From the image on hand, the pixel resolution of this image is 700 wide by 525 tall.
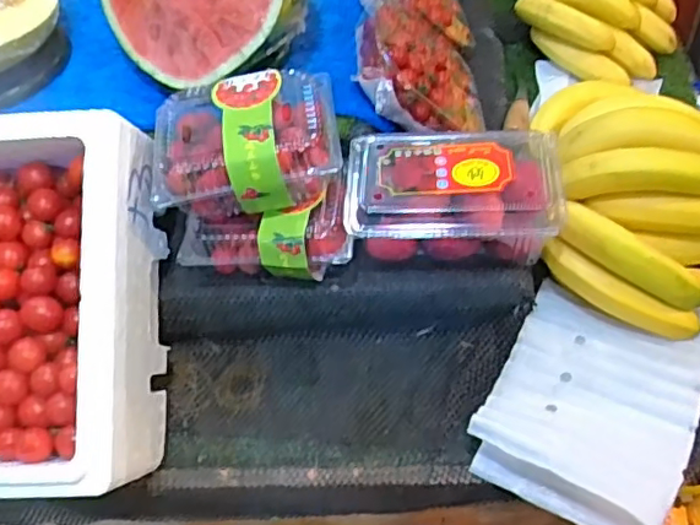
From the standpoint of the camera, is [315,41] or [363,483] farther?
[315,41]

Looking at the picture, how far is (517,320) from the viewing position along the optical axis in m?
0.618

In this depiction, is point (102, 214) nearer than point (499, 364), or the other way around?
point (102, 214)

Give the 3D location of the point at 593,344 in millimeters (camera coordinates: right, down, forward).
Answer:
(212, 71, 597)

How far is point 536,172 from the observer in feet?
1.849

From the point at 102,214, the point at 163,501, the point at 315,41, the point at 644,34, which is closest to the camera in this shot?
the point at 102,214

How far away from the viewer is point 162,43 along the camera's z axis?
0.640m

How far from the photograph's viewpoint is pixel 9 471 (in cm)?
52.4

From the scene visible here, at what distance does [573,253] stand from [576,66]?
0.931ft

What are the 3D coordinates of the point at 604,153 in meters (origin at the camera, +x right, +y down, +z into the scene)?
(0.218, -0.093, 0.586)

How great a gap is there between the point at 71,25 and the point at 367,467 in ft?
1.799

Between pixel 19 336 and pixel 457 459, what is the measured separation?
0.368 metres

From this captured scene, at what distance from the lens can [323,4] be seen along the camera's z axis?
0.725 metres

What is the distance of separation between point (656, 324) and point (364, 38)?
370 mm

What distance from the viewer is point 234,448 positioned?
0.623m

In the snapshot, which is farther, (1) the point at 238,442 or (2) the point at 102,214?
(1) the point at 238,442

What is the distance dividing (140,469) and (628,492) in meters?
0.380

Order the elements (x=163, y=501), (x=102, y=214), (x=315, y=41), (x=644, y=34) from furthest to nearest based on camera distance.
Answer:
(x=644, y=34) > (x=315, y=41) > (x=163, y=501) > (x=102, y=214)

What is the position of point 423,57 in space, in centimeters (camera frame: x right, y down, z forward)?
(6.9, -19.1, 64.9)

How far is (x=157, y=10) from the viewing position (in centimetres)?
62.3

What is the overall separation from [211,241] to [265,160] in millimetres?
113

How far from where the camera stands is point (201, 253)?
0.631m

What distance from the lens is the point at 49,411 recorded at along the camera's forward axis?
56.3 centimetres
